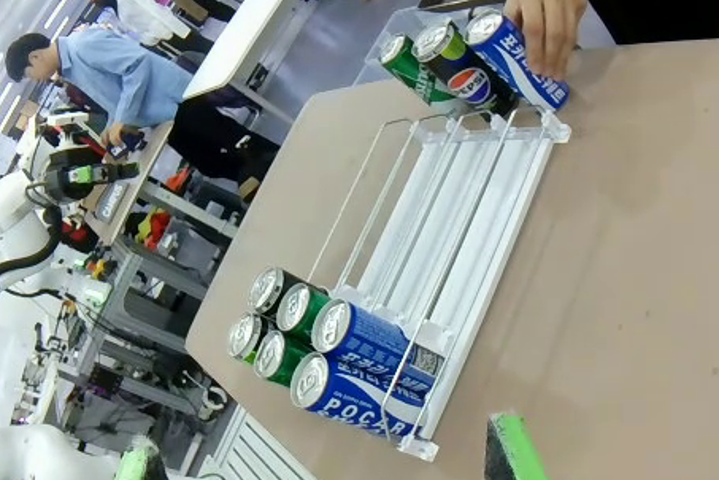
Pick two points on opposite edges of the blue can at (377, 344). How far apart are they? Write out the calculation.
True size ≈ 5.0 cm
Opposite edges: (365, 371), (388, 322)
Size in the image = √((388 - 365)² + (371 - 322)²) = 54 px
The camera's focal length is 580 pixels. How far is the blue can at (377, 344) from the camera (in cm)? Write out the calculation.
Depth = focal length · true size / size in the image = 580 · 5.0 / 54 = 53.7 cm
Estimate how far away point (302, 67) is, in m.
4.14
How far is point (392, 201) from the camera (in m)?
0.79
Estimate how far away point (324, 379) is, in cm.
49.6
